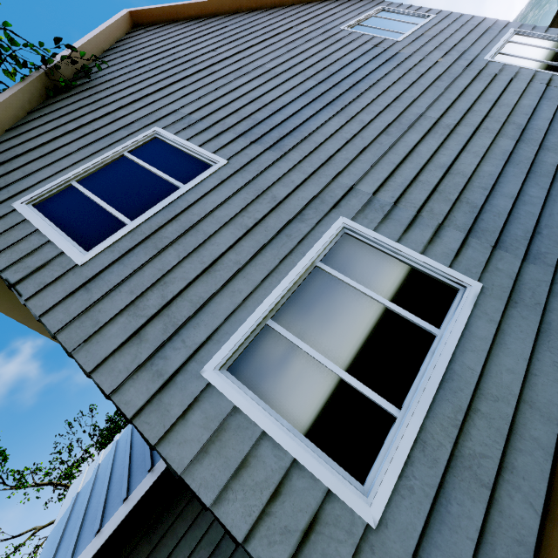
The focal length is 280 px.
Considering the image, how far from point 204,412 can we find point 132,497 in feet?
12.6

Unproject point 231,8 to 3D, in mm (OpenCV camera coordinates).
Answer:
(-1152, -6565, 6766)

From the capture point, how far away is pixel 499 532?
1.53 metres

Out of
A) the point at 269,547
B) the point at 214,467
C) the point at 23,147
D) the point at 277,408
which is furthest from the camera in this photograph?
the point at 23,147

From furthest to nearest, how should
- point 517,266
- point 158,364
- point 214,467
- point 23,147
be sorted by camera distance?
1. point 23,147
2. point 517,266
3. point 158,364
4. point 214,467

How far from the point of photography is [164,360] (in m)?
2.09

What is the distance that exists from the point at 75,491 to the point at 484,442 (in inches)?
332

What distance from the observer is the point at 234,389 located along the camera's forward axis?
1972 mm

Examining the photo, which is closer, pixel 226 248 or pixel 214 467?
pixel 214 467

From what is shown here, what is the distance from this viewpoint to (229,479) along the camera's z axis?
5.53ft

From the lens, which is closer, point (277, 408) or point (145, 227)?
point (277, 408)

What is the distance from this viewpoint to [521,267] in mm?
2512

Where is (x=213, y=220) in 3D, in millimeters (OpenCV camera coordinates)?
(-684, -612, 2900)

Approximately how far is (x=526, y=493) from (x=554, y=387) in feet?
2.48

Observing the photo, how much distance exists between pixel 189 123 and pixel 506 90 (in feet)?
16.2

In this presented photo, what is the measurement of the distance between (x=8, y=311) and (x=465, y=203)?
6.29 meters

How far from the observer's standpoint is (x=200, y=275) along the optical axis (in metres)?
2.53

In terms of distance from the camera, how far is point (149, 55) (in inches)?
213

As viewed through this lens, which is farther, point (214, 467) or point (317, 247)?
point (317, 247)

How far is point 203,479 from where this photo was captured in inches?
66.2

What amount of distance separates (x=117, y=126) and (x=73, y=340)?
3.25 metres

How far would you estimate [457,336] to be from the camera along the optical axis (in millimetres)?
2143

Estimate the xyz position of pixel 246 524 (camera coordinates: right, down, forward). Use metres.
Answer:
(-0.18, 1.37, 1.56)
